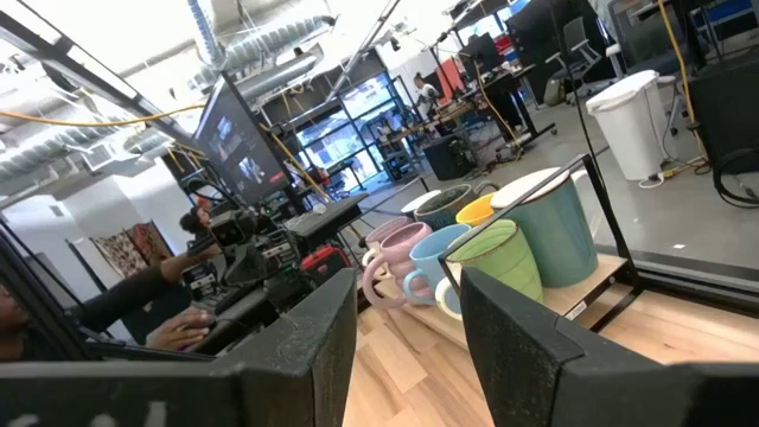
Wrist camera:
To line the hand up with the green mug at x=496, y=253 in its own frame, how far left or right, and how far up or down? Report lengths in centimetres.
10.9 to the right / 11.4 down
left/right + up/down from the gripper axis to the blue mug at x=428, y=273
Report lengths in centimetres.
5.5 to the right / 18.3 down
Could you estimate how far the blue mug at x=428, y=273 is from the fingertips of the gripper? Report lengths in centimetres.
38.5
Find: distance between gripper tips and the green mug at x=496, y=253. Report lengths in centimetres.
29.6
